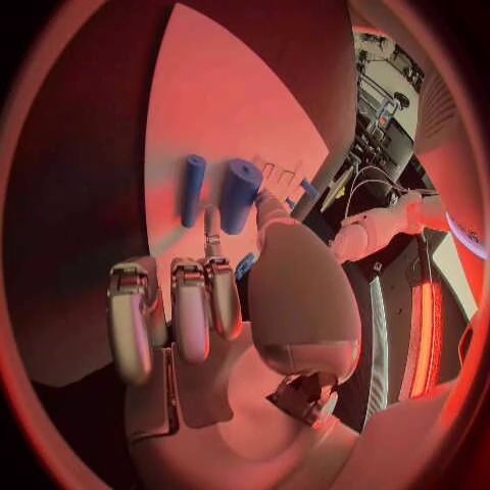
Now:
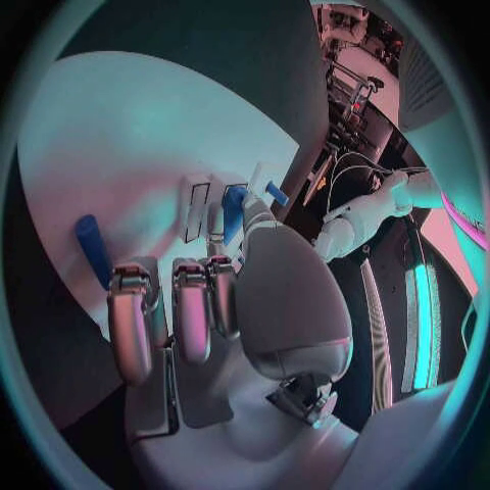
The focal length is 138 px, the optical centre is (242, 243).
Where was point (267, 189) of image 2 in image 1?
[302, 181]
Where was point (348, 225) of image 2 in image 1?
[364, 231]
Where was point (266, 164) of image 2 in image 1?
[305, 160]
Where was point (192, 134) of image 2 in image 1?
[270, 121]
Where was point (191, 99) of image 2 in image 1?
[276, 96]
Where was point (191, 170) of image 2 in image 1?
[262, 148]
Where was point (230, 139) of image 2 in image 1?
[289, 132]
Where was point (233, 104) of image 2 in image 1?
[296, 107]
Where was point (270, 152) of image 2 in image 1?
[309, 150]
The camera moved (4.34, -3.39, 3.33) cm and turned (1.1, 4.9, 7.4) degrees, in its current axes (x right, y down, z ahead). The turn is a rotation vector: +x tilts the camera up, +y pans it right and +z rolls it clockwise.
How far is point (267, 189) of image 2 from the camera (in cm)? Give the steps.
Match in image 1: (302, 181)
Lens distortion: too large to triangulate
Depth ≈ 24.0 cm
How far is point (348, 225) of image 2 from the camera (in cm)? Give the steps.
Match in image 1: (364, 231)
Lens distortion: too large to triangulate
Depth ≈ 30.6 cm
